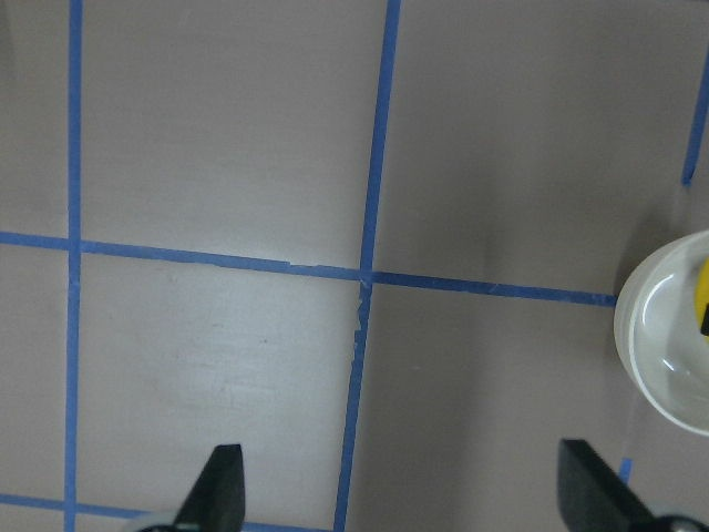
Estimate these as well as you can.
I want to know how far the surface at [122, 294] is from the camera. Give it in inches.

16.7

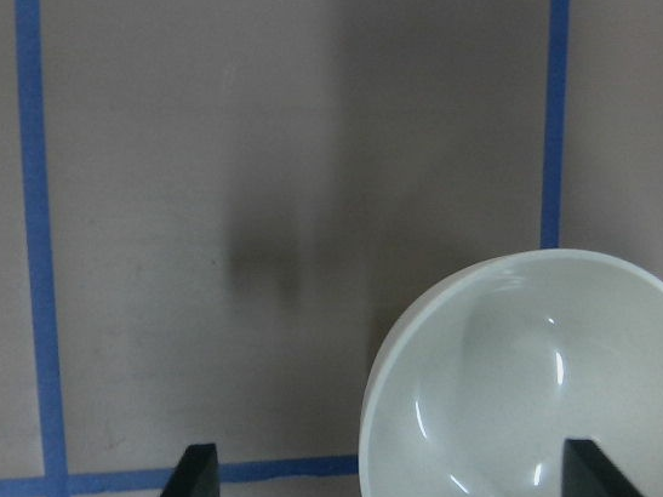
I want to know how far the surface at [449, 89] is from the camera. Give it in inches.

10.1

